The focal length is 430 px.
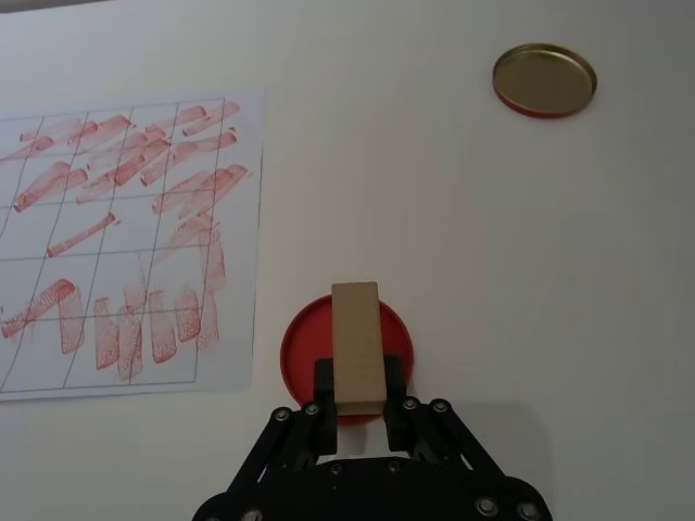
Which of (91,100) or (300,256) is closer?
(300,256)

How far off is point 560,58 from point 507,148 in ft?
0.29

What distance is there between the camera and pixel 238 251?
0.822ft

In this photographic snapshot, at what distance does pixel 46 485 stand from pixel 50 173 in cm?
19.3

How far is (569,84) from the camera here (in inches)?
11.29

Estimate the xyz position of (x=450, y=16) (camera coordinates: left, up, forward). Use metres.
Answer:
(-0.080, 0.188, 0.326)

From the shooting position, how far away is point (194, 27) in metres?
0.34

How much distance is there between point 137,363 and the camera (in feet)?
0.74

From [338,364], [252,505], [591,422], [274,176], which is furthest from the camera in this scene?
[274,176]

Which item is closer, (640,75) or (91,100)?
(640,75)

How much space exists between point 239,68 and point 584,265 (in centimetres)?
26.8

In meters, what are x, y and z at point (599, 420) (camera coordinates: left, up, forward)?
(-0.120, -0.075, 0.200)

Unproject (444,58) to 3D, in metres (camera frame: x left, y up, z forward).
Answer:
(-0.072, 0.147, 0.308)

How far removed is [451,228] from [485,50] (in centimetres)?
15.3

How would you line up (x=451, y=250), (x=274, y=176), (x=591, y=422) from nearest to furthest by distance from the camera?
(x=591, y=422), (x=451, y=250), (x=274, y=176)

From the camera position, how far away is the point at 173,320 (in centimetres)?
23.4

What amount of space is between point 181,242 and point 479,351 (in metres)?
0.18

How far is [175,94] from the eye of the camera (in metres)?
0.31

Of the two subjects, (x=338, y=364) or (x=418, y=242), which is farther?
(x=418, y=242)

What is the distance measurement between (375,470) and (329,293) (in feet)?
0.43

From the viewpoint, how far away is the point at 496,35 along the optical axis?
1.032 ft

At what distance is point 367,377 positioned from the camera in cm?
15.9

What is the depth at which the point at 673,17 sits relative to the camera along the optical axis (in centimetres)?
31.1
